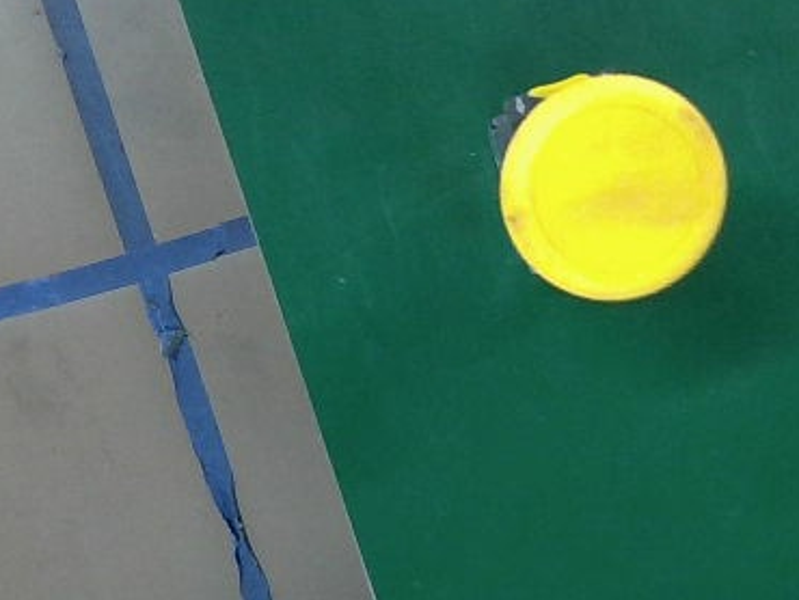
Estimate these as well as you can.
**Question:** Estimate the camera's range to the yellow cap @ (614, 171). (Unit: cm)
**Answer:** 17.8cm

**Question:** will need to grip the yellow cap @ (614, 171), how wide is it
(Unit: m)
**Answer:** 0.040m

